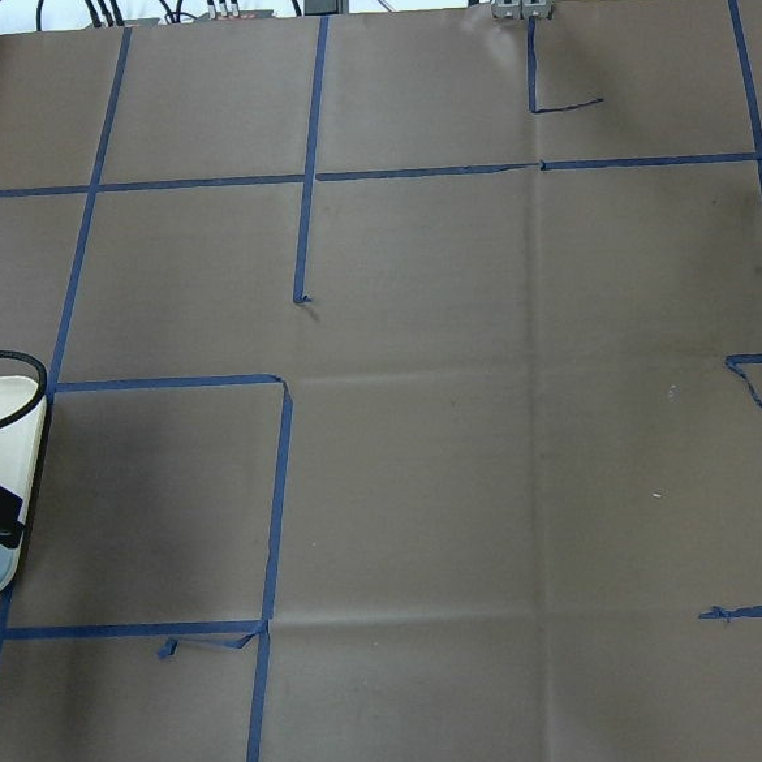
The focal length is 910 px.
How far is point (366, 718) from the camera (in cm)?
76.3
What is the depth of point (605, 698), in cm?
75.1
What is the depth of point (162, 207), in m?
0.99
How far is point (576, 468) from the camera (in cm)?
83.8
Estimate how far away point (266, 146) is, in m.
1.02
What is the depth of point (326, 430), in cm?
86.9
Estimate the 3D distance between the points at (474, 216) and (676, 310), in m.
0.23
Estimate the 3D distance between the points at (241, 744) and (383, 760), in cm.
12.1
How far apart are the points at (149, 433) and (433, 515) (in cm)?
29.1
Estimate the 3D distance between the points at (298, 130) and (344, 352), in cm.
29.2
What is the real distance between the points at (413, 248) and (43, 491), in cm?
42.8
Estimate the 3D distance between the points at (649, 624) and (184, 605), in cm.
40.9
